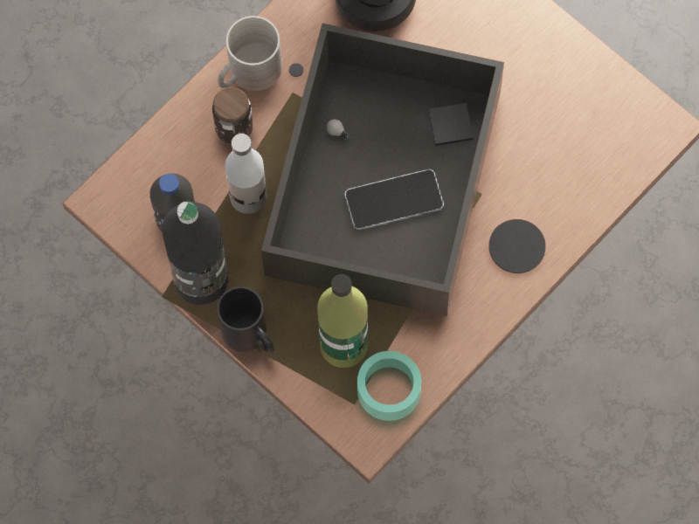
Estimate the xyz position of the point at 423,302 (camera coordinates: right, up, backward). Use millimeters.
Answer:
(116, -64, -3936)

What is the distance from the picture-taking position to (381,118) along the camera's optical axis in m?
4.086

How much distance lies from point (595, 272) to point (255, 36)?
3.063 ft

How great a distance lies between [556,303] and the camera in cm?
466.7

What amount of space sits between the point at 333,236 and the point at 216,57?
37.2 centimetres

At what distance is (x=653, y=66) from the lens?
189.96 inches

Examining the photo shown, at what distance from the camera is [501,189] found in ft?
13.275

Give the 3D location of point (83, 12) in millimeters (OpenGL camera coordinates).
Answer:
(-520, 487, -4875)

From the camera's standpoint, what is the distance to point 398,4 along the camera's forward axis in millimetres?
4119

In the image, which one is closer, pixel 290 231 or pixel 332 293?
pixel 332 293

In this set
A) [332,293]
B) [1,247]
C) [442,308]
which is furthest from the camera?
[1,247]

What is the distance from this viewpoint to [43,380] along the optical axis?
15.178 ft

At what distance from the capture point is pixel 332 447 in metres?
3.912

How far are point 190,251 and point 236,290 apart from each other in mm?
152

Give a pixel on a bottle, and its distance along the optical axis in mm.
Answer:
(245, 176), 3895 mm

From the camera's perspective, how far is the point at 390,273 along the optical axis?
387.2cm

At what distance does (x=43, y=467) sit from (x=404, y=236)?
3.121 feet

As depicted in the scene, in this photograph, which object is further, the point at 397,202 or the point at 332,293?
the point at 397,202

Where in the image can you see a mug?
(243,320)
